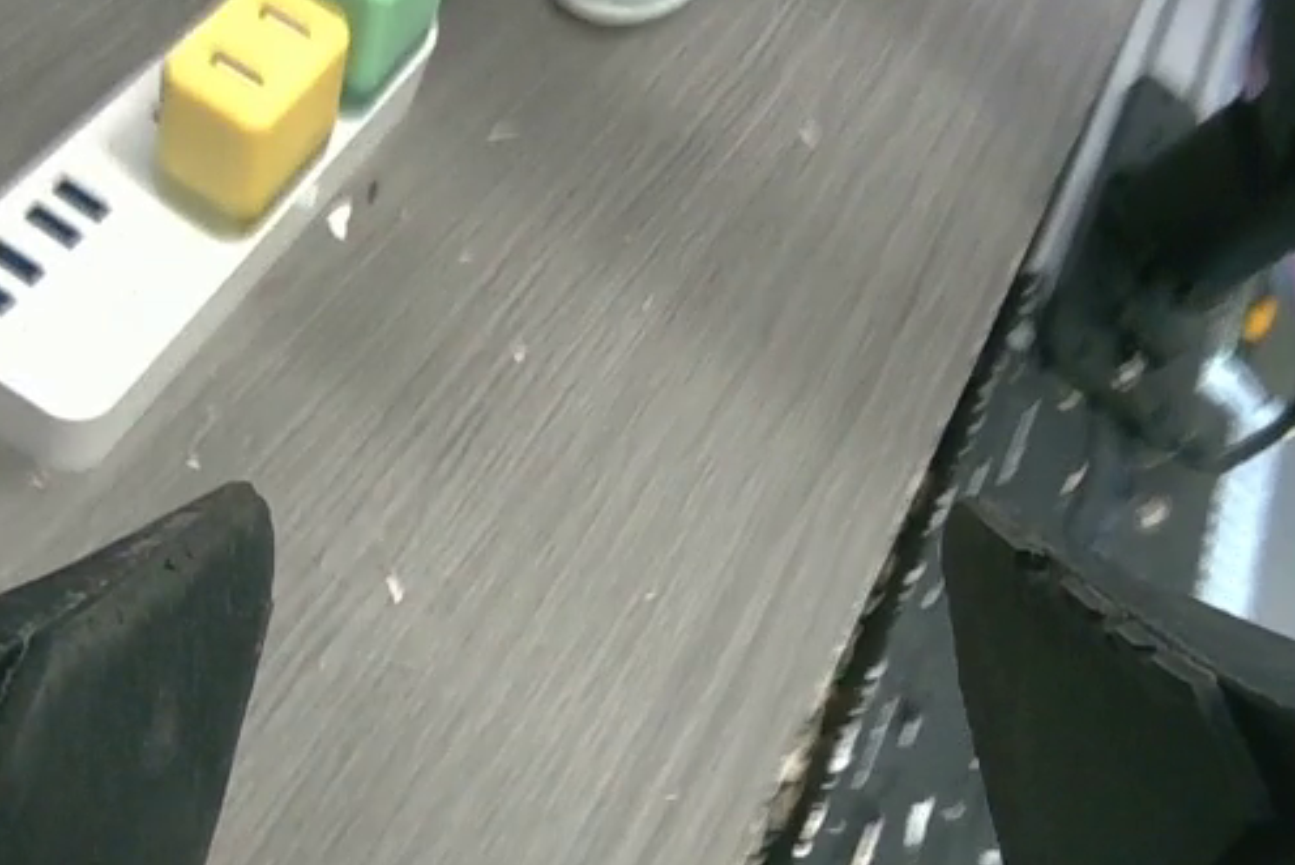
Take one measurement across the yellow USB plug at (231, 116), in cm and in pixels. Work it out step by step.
Actual size ≈ 5.2 cm
Opposite edges: (173, 183), (327, 9)
Apparent size = √((327 − 173)² + (183 − 9)²) = 232 px
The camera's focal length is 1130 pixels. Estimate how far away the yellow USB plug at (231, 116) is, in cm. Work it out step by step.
Depth = focal length × actual size ÷ apparent size = 1130 × 5.2 ÷ 232 = 25.3 cm
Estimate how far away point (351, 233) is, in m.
0.319
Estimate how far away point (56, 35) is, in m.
0.305
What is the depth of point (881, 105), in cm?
44.6
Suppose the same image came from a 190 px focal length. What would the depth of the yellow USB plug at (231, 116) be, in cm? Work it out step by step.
Depth = focal length × actual size ÷ apparent size = 190 × 5.2 ÷ 232 = 4.3 cm
